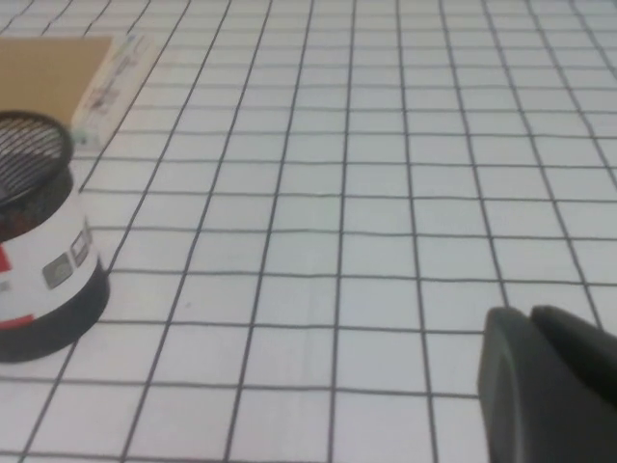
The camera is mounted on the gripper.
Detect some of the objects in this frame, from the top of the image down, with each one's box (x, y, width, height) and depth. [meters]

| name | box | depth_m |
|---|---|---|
| brown cardboard box | [0, 37, 113, 90] | 0.505 |
| black mesh cup | [0, 111, 109, 251] | 0.302 |

